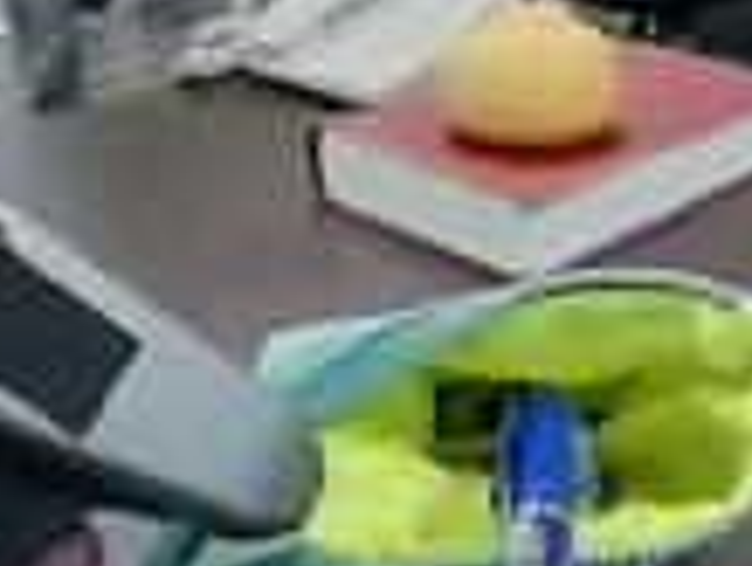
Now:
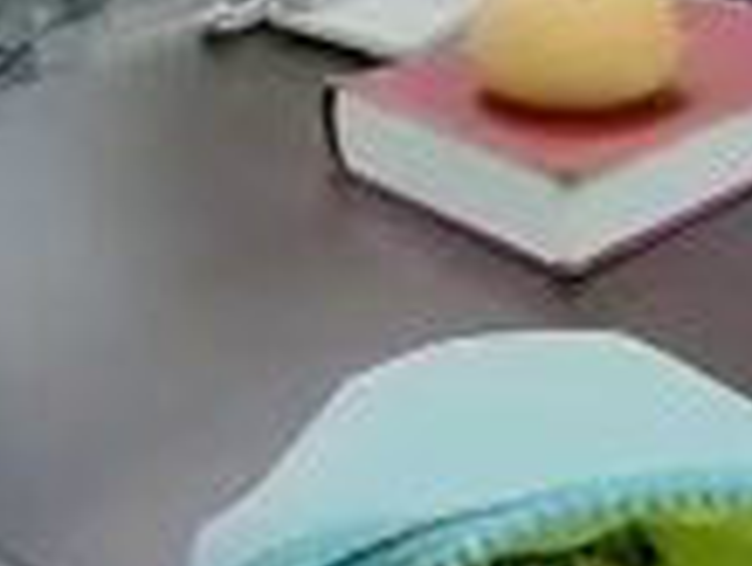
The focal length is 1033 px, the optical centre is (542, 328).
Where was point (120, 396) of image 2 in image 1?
hidden
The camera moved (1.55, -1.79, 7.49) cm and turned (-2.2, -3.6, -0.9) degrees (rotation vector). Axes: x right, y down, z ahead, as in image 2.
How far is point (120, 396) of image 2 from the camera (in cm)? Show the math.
In image 1: hidden, so can't triangulate
Estimated depth ≈ 36.4 cm
